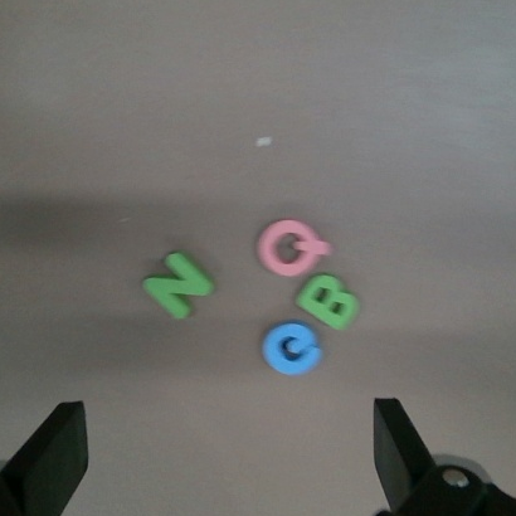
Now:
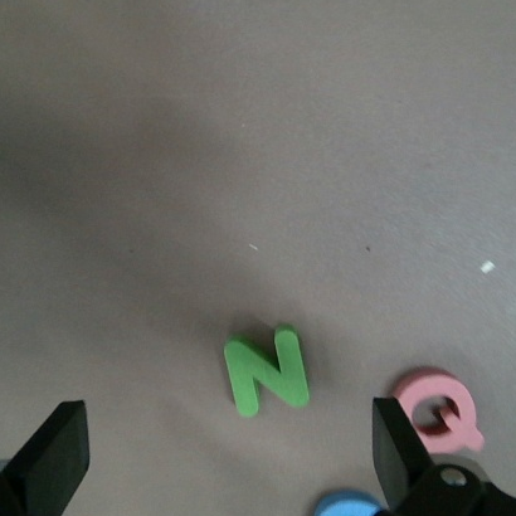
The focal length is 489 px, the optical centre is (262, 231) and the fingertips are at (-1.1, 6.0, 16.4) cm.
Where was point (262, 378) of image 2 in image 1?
[176, 290]
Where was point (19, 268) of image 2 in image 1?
[11, 317]
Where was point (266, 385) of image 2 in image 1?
[181, 293]
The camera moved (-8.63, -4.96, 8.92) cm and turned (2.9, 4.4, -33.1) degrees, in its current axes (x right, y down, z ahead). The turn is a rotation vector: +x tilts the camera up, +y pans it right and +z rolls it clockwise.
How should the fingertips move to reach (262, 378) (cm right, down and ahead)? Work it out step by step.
In image 1: (176, 290)
Lens distortion: small
Without the rotation = (176, 290) rotated by (-2.9, -4.4, 33.1) degrees = (112, 246)
Parallax in x = 112 - 262 = -150 px
Pixels from centre = 112 - 262 = -150 px
Depth = (focal length * move right - pixels from centre * move ahead) / parallax = (489 * (-8.63) - (-150) * 8.92) / (-150) = (-4220.07 - (-1338)) / (-150) = -2882.07 / (-150) = 19.2 cm
Right of the camera = (x - centre x) * depth / focal length = (262 - 262) * 19.2 / 489 = 0.0 cm
Down from the camera = (y - centre y) * depth / focal length = (378 - 231) * 19.2 / 489 = 5.8 cm
From the fingertips = (right, down, depth) - fingertips = (0.0, 5.8, 19.2) - (-1.1, 6.0, 16.4) = (1.1, -0.2, 2.8) cm
If I closed now, would that point be between the fingertips? no
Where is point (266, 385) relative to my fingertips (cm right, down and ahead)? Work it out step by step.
In image 1: (181, 293)
Lens distortion: small
Without the rotation = (181, 293) rotated by (-2.9, -4.4, 33.1) degrees = (115, 252)
Parallax in x = 115 - 266 = -151 px
Pixels from centre = 115 - 262 = -147 px
Depth = (focal length * move right - pixels from centre * move ahead) / parallax = (489 * (-8.63) - (-147) * 8.92) / (-151) = (-4220.07 - (-1311.24)) / (-151) = -2908.83 / (-151) = 19.3 cm
Right of the camera = (x - centre x) * depth / focal length = (266 - 262) * 19.3 / 489 = 0.2 cm
Down from the camera = (y - centre y) * depth / focal length = (385 - 231) * 19.3 / 489 = 6.1 cm
From the fingertips = (right, down, depth) - fingertips = (0.2, 6.1, 19.3) - (-1.1, 6.0, 16.4) = (1.3, 0.1, 2.9) cm
If I closed now, would that point be between the fingertips? no
